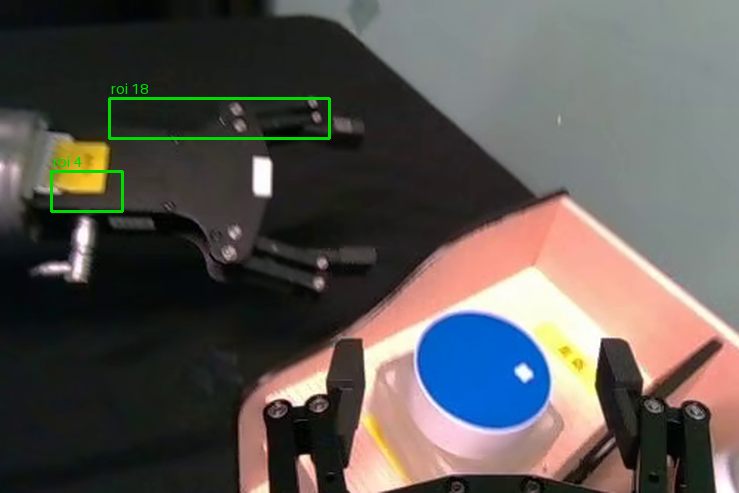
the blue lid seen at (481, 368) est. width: 0.05 m
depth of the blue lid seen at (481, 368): 0.22 m
